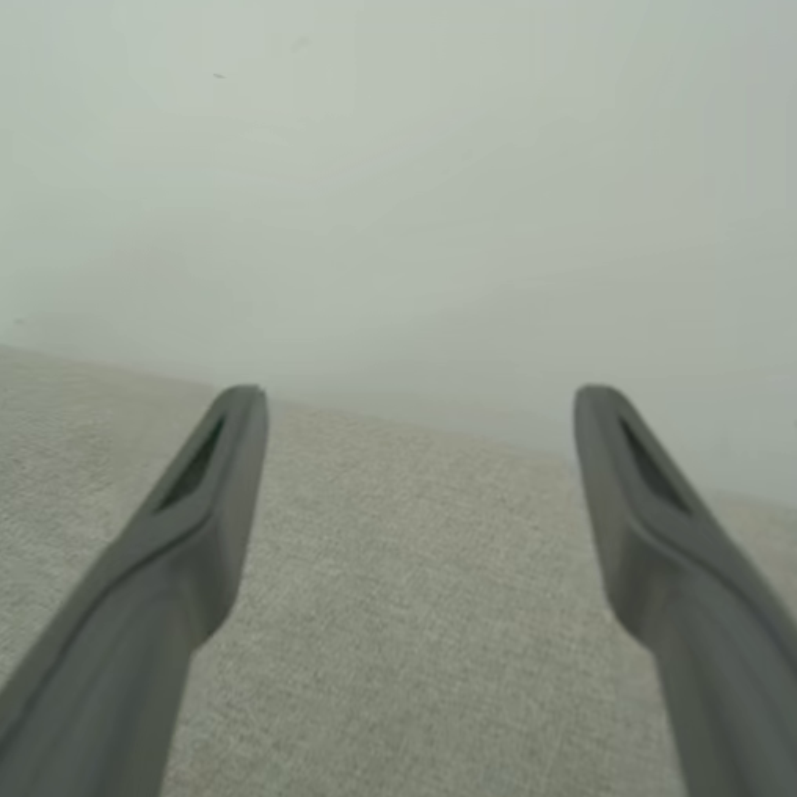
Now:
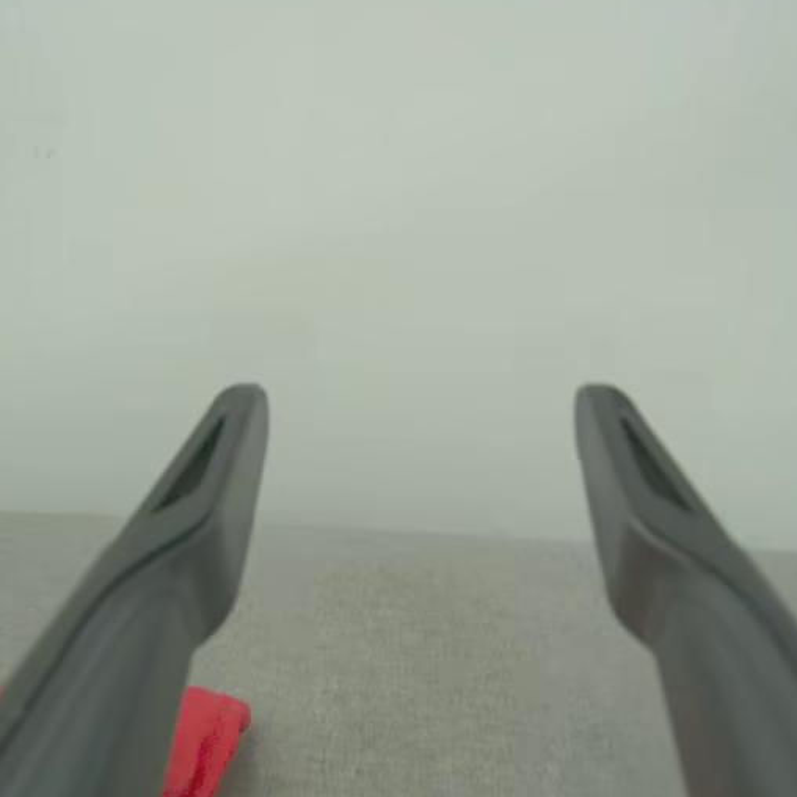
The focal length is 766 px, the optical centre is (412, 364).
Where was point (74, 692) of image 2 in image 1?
on the gripper
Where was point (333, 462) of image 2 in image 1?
[684, 388]
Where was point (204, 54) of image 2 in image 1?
out of view
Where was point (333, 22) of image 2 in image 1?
out of view
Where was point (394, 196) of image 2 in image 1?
out of view
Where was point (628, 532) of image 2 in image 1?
on the gripper
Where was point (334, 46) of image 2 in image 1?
out of view
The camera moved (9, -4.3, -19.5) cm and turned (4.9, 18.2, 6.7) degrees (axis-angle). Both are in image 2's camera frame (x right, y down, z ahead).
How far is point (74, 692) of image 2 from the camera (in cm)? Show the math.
In image 1: it moves with the camera, so can't triangulate
Estimated depth ≈ 6.7 cm
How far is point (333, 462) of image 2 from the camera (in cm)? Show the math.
In image 1: (684, 388)
Lens distortion: small
Without the rotation = (684, 388) rotated by (-4.9, -18.2, -6.7) degrees = (436, 435)
Shift in x = 436 - 333 = 103 px
Pixels from centre = 436 - 412 = 24 px
Depth = (focal length · move right - pixels from centre · move ahead) / shift = (766 · 9 - 24 · (-19.5)) / 103 = (6894 - (-468)) / 103 = 7362 / 103 = 71.5 cm
